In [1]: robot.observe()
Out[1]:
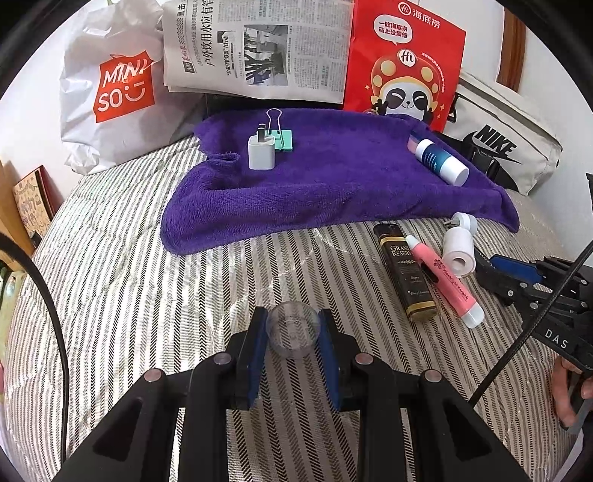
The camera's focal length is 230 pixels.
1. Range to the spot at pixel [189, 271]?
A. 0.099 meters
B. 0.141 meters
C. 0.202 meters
B.
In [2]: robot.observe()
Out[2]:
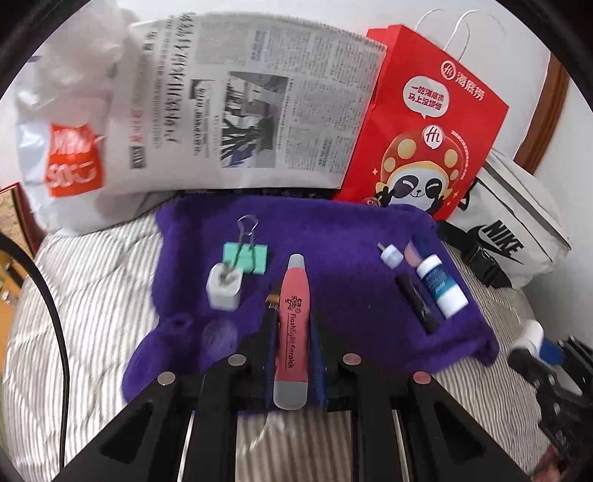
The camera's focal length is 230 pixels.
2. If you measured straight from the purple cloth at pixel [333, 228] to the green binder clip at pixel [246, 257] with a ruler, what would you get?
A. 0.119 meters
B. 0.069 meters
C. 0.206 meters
A.
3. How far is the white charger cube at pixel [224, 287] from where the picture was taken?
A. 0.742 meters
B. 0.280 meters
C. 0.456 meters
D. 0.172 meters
D.
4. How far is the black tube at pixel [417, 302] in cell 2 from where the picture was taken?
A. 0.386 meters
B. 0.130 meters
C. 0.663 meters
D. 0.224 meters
D.
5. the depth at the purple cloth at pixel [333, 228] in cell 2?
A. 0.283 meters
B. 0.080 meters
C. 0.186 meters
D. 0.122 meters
A.
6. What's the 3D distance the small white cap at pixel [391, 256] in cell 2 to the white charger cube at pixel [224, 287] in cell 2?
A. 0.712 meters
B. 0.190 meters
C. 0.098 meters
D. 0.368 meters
B.
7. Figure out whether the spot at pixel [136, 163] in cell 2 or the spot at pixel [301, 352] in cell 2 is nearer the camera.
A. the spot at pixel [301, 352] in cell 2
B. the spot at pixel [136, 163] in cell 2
A.
